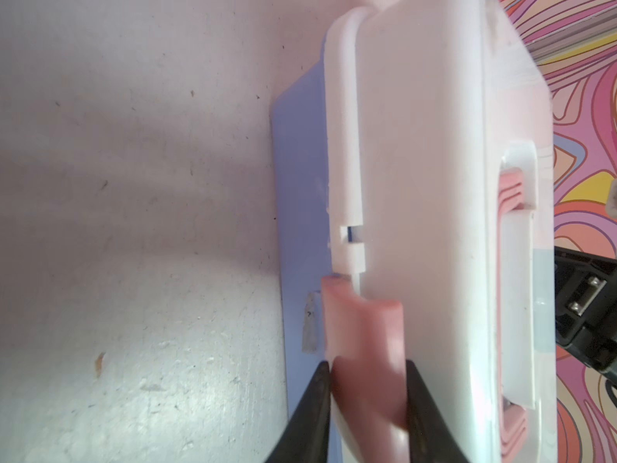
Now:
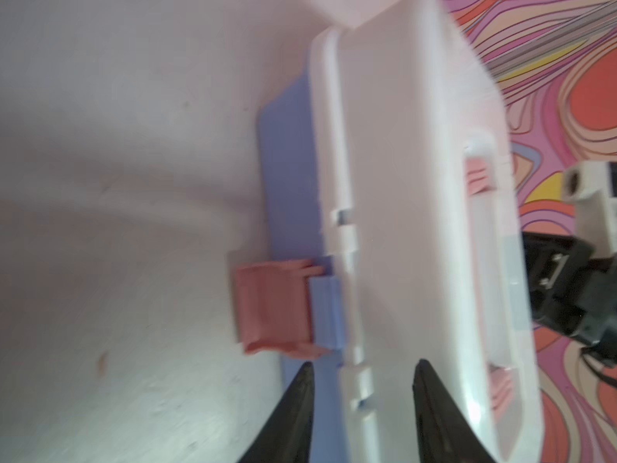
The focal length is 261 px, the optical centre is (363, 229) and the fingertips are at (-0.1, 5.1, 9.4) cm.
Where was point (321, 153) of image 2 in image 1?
[332, 157]
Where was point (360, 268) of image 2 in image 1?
[367, 291]
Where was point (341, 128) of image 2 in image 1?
[355, 130]
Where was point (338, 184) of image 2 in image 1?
[349, 197]
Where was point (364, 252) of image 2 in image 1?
[373, 275]
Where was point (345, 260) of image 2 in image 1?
[352, 280]
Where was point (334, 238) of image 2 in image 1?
[342, 256]
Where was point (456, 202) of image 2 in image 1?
[482, 235]
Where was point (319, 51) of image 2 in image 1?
[337, 38]
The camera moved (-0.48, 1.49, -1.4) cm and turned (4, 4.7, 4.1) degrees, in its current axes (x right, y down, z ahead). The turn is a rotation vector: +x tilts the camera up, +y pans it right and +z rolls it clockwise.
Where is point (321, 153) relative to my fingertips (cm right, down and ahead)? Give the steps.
Same point in image 1: (332, 157)
Lens distortion: small
Without the rotation = (332, 157) rotated by (-4, -4.7, -4.1) degrees = (306, 179)
Shift in y = 179 - 153 = 26 px
Pixels from centre = 179 - 229 = -50 px
Depth = (focal length · move down - pixels from centre · move ahead) / shift = (261 · 1.49 - (-50) · (-1.4)) / 26 = (388.89 - 70) / 26 = 318.89 / 26 = 12.3 cm
Right of the camera ≈ -2.0 cm
Down from the camera ≈ -3.3 cm
Offset = (right, down, depth) - fingertips = (-2.0, -3.3, 12.3) - (-0.1, 5.1, 9.4) = (-1.9, -8.4, 2.9) cm
Between the fingers? no
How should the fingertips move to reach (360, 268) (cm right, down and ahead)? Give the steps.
Same point in image 1: (367, 291)
Lens distortion: small
Without the rotation = (367, 291) rotated by (-4, -4.7, -4.1) degrees = (351, 311)
Shift in y = 311 - 268 = 43 px
Pixels from centre = 311 - 229 = 82 px
Depth = (focal length · move down - pixels from centre · move ahead) / shift = (261 · 1.49 - 82 · (-1.4)) / 43 = (388.89 - (-114.8)) / 43 = 503.69 / 43 = 11.7 cm
Right of the camera = (x - centre x) · depth / focal length = (360 - 363) · 11.7 / 261 = -0.1 cm
Down from the camera = (y - centre y) · depth / focal length = (268 - 229) · 11.7 / 261 = 1.7 cm
Offset = (right, down, depth) - fingertips = (-0.1, 1.7, 11.7) - (-0.1, 5.1, 9.4) = (0.0, -3.4, 2.3) cm
Between the fingers? no
